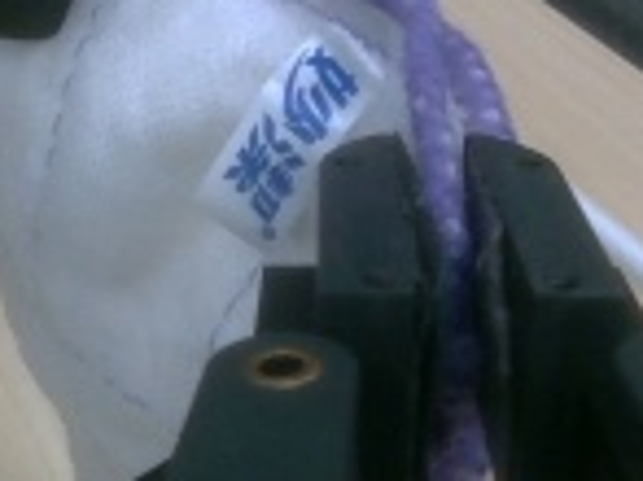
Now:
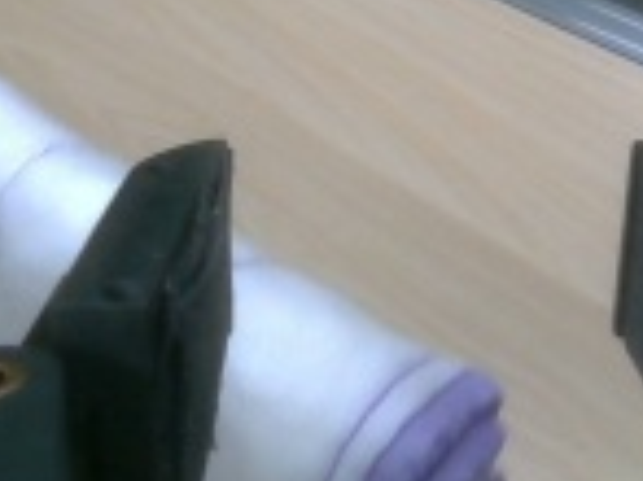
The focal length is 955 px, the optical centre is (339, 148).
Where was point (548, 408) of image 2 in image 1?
out of view
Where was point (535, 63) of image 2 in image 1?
out of view
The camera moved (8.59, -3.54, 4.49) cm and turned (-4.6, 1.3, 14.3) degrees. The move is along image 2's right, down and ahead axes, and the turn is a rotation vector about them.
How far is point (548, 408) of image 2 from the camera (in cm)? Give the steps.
Match in image 1: out of view, so can't triangulate
Depth by eye ≈ 33.9 cm
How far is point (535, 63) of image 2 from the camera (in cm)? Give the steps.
Match in image 1: out of view, so can't triangulate
Depth by eye ≈ 44.5 cm
